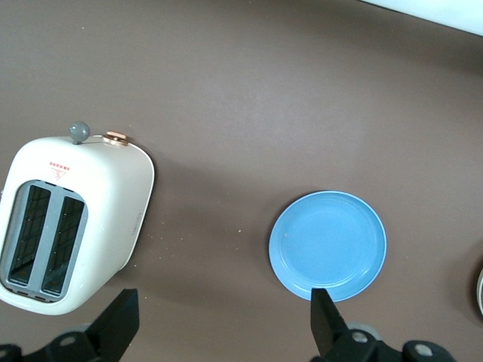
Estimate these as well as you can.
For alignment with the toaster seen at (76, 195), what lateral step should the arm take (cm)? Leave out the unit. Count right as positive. -18.8
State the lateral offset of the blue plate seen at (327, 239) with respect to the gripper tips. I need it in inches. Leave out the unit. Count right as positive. 6.2
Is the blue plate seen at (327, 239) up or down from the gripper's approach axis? down
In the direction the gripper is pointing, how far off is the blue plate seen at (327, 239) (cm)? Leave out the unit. 34.6
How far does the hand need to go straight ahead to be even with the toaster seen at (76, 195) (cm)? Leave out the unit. 18.3
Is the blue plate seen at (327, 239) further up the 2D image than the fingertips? yes
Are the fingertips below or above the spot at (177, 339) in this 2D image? above
